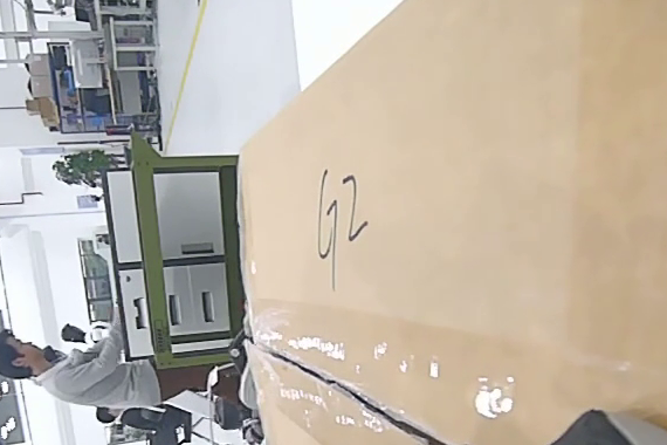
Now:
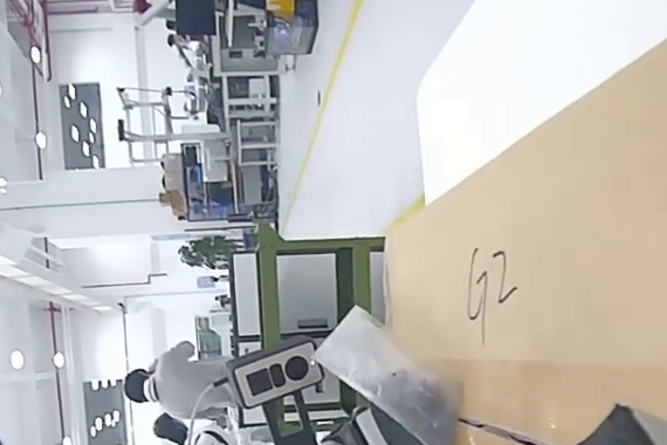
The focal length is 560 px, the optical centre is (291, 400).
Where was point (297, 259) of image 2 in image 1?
[177, 177]
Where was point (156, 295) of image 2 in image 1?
[31, 216]
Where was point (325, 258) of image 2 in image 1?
[208, 176]
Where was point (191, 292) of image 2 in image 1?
[71, 212]
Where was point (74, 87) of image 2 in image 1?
out of view
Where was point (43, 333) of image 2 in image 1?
out of view
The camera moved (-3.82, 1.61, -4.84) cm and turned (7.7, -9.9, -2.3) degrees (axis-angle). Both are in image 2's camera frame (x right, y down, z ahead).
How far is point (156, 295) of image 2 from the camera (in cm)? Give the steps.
In image 1: (31, 216)
Lens distortion: small
Corrected for the turn = (31, 216) rotated by (-7.7, 9.9, 2.3) degrees = (153, 297)
Parallax in x = 153 - 156 = -3 px, too small to triangulate
Estimated depth ≈ 723.1 cm
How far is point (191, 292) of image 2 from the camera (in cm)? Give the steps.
In image 1: (71, 212)
Lens distortion: small
Corrected for the turn = (71, 212) rotated by (-7.7, 9.9, 2.3) degrees = (188, 294)
Parallax in x = 188 - 191 = -3 px, too small to triangulate
Estimated depth ≈ 709.3 cm
